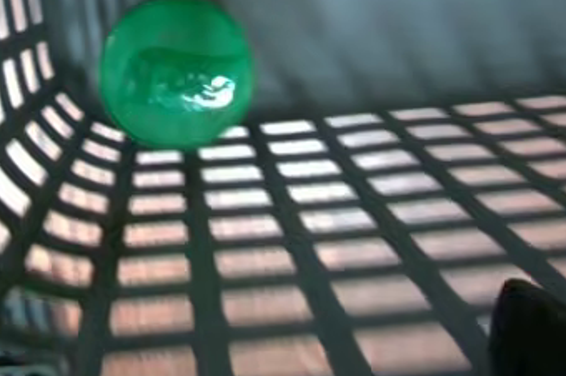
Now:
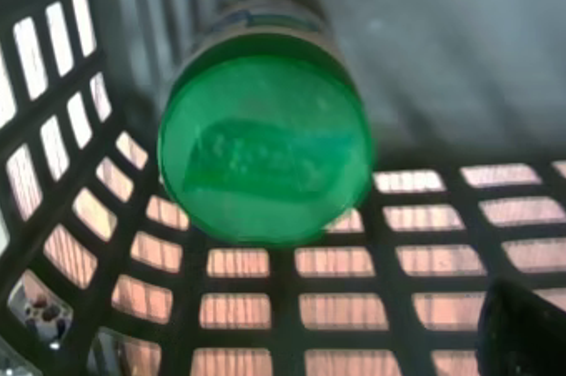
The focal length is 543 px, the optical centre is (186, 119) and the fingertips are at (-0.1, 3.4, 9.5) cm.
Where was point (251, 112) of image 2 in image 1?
[165, 42]
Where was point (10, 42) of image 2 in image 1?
out of view
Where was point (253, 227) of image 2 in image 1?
[169, 132]
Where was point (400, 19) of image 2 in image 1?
[275, 5]
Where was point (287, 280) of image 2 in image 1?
[196, 185]
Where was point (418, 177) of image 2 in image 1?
[295, 124]
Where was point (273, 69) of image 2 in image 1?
[181, 10]
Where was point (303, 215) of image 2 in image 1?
[206, 120]
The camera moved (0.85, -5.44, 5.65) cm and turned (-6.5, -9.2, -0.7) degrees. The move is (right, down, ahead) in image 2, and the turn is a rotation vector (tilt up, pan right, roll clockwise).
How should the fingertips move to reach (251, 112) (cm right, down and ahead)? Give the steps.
In image 1: (165, 42)
Lens distortion: small
Corrected for the turn = (165, 42) rotated by (6.5, 9.2, 0.7) degrees = (255, -23)
Shift in y = -23 − 112 = -135 px
Pixels from centre = -23 − 119 = -142 px
Depth = (focal length × move down − pixels from centre × move ahead) ÷ shift = (543 × (-5.44) − (-142) × 5.65) ÷ (-135) = (-2953.92 − (-802.3)) ÷ (-135) = -2151.62 ÷ (-135) = 15.9 cm
Right of the camera = (x − centre x) × depth ÷ focal length = (251 − 186) × 15.9 ÷ 543 = 1.9 cm
Down from the camera = (y − centre y) × depth ÷ focal length = (112 − 119) × 15.9 ÷ 543 = -0.2 cm
Offset = (right, down, depth) − fingertips = (1.9, -0.2, 15.9) − (-0.1, 3.4, 9.5) = (2.0, -3.6, 6.4) cm
Would closing now pinch that exact spot? no
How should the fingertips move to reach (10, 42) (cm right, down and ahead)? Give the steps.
In image 1: out of view, so can't triangulate
Depth by eye ≈ 16.5 cm
Right of the camera = (x − centre x) × depth ÷ focal length = (10 − 186) × 16.5 ÷ 543 = -5.3 cm
Down from the camera = (y − centre y) × depth ÷ focal length = (42 − 119) × 16.5 ÷ 543 = -2.3 cm
Offset = (right, down, depth) − fingertips = (-5.3, -2.3, 16.5) − (-0.1, 3.4, 9.5) = (-5.2, -5.7, 7.0) cm
Would closing now pinch that exact spot? no
